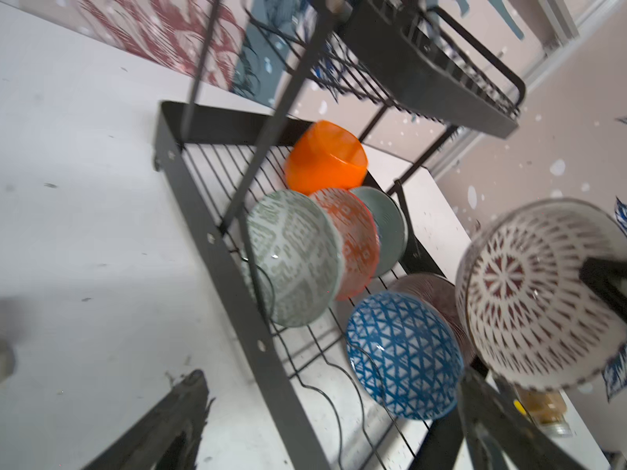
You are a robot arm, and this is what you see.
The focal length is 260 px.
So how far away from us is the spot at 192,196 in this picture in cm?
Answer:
25.9 centimetres.
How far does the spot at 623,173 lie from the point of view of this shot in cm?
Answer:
48.7 centimetres.
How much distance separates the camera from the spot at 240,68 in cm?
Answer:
49.7 centimetres.
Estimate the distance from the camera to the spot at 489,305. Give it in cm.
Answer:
19.9 centimetres.
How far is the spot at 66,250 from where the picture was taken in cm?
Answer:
23.2 centimetres.
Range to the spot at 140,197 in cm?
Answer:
28.9 centimetres.
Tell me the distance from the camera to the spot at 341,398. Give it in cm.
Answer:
27.3 centimetres.
